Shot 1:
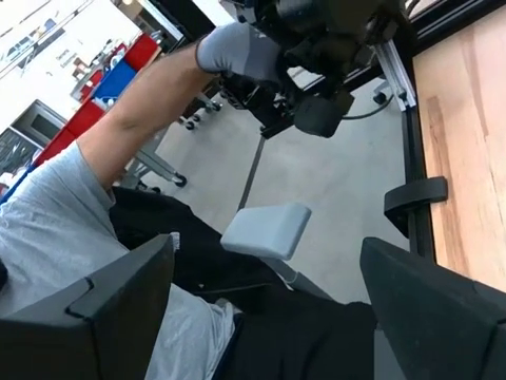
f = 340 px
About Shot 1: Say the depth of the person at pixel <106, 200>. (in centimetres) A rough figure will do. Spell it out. Fifty-seven centimetres
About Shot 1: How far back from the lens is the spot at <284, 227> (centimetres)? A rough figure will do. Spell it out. Fifty-eight centimetres
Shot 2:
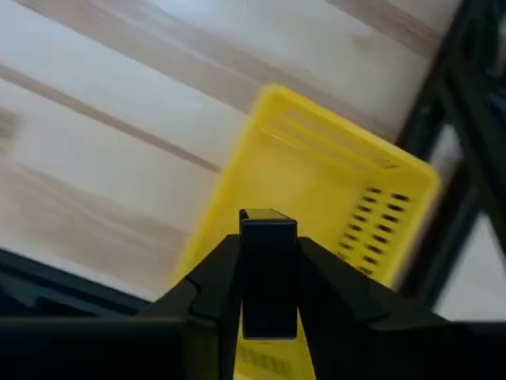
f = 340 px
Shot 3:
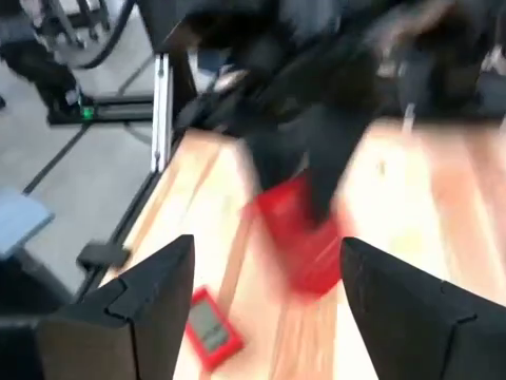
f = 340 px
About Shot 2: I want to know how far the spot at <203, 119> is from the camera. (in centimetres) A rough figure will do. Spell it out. Twenty-two centimetres
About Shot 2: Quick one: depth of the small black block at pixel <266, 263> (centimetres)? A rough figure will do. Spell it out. Ten centimetres
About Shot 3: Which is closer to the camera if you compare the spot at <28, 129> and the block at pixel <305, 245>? The block at pixel <305, 245>
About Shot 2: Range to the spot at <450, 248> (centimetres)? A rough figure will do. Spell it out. Twenty-six centimetres
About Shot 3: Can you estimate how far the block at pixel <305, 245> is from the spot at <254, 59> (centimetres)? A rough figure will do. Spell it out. Ten centimetres
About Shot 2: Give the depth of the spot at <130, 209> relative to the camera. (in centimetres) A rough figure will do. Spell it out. Twenty-two centimetres
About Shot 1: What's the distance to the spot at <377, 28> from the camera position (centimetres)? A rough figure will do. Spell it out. Forty-four centimetres
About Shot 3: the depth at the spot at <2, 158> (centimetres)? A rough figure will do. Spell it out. Two hundred twenty-nine centimetres
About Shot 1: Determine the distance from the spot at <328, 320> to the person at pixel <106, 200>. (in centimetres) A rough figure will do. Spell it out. Forty-three centimetres
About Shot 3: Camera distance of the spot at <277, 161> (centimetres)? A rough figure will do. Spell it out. Twenty centimetres
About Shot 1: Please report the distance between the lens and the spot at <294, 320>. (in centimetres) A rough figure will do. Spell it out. Sixty-two centimetres
